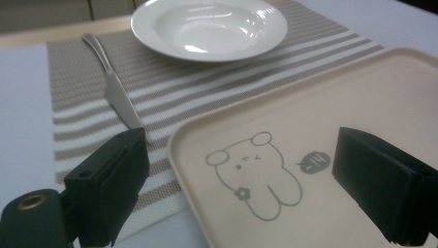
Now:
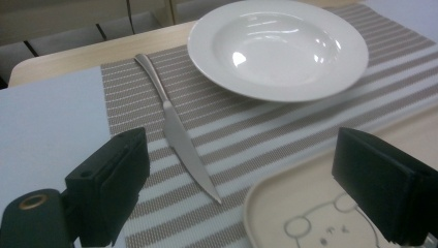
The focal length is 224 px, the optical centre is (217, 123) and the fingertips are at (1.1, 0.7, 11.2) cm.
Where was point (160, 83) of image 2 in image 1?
[105, 56]
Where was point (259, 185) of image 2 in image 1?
[184, 126]
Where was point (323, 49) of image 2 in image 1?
[252, 26]
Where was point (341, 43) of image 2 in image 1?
[266, 20]
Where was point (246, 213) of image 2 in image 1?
[170, 149]
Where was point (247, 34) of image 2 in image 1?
[189, 18]
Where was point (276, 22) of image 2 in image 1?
[213, 7]
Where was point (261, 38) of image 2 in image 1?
[201, 21]
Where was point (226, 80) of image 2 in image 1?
[166, 48]
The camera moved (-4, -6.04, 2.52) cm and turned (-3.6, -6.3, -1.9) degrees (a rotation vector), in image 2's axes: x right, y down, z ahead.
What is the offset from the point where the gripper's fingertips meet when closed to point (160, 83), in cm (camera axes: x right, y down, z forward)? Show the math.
In image 1: (105, 56)
Lens distortion: small
Without the rotation = (105, 56) rotated by (3.6, 6.3, 1.9) degrees = (135, 41)
Parallax in y = 41 - 83 = -42 px
Pixels from centre = 41 - 123 = -82 px
Depth = (focal length × move down - pixels from centre × move ahead) / parallax = (224 × (-6.04) - (-82) × 2.52) / (-42) = (-1352.96 - (-206.64)) / (-42) = -1146.32 / (-42) = 27.3 cm
Right of the camera = (x - centre x) × depth / focal length = (160 - 217) × 27.3 / 224 = -6.9 cm
Down from the camera = (y - centre y) × depth / focal length = (83 - 123) × 27.3 / 224 = -4.9 cm
Offset = (right, down, depth) - fingertips = (-6.9, -4.9, 27.3) - (1.1, 0.7, 11.2) = (-8.0, -5.6, 16.1) cm
Between the fingers? no
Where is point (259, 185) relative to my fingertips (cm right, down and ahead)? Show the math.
In image 1: (184, 126)
Lens distortion: small
Without the rotation = (184, 126) rotated by (3.6, 6.3, 1.9) degrees = (209, 111)
Parallax in y = 111 - 185 = -74 px
Pixels from centre = 111 - 123 = -12 px
Depth = (focal length × move down - pixels from centre × move ahead) / parallax = (224 × (-6.04) - (-12) × 2.52) / (-74) = (-1352.96 - (-30.24)) / (-74) = -1322.72 / (-74) = 17.9 cm
Right of the camera = (x - centre x) × depth / focal length = (259 - 217) × 17.9 / 224 = 3.4 cm
Down from the camera = (y - centre y) × depth / focal length = (185 - 123) × 17.9 / 224 = 5.0 cm
Offset = (right, down, depth) - fingertips = (3.4, 5.0, 17.9) - (1.1, 0.7, 11.2) = (2.3, 4.3, 6.7) cm
Between the fingers? no
